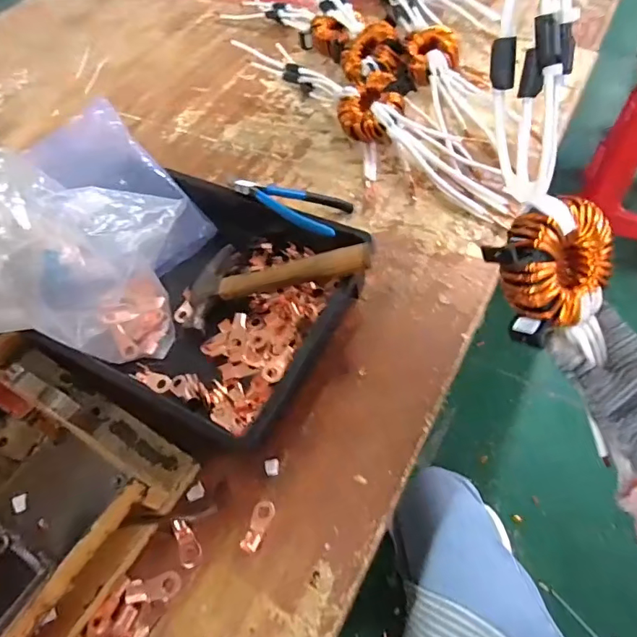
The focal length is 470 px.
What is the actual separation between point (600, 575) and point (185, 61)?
46.64 inches

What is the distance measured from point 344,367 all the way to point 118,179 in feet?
1.134

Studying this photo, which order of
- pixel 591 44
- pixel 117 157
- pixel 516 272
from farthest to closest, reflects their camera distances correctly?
pixel 591 44 > pixel 117 157 > pixel 516 272

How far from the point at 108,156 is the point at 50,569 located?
0.434m

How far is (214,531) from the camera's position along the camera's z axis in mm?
428

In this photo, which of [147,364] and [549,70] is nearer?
[549,70]

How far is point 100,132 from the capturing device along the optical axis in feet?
1.891

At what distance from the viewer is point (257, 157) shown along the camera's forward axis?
0.671 meters

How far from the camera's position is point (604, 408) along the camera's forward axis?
0.334m

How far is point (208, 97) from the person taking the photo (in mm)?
763

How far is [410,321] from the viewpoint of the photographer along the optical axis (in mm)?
496

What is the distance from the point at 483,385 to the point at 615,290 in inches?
18.13

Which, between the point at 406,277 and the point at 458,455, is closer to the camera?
the point at 406,277

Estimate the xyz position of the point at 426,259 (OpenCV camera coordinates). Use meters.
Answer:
(0.124, -0.068, 0.531)

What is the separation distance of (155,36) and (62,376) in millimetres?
686

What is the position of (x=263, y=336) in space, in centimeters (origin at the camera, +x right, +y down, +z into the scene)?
(-5.6, 1.8, 50.1)

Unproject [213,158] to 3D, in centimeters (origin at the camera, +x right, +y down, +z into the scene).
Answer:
(-14.8, -22.9, 68.3)

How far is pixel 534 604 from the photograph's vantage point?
50.7 cm

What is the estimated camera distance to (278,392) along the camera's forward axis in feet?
1.398

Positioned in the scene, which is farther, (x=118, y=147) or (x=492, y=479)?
(x=492, y=479)

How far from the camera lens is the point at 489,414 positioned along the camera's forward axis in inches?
41.21

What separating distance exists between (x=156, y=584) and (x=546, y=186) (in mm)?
437

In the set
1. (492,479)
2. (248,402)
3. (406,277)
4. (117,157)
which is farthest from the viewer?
(492,479)
